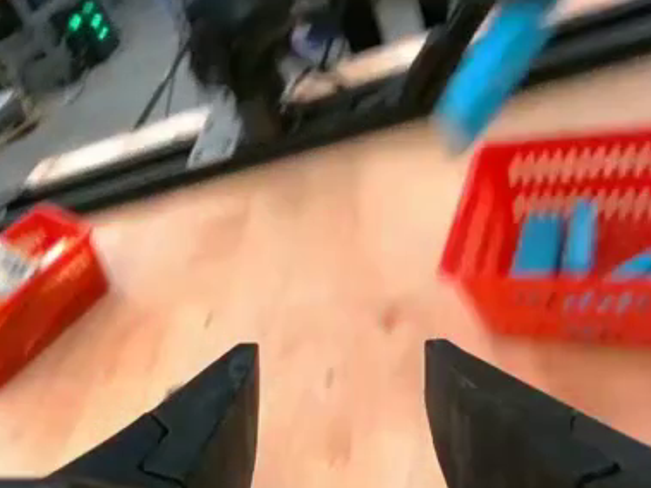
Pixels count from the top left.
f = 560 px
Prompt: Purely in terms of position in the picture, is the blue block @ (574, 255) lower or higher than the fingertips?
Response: The blue block @ (574, 255) is higher in the picture.

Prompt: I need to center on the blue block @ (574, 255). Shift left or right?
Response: Hmm, right.

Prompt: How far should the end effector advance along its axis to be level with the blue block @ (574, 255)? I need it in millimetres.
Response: About 176 mm along the axis.

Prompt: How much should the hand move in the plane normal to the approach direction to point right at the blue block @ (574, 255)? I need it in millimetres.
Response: It's 139 mm right and 39 mm down.

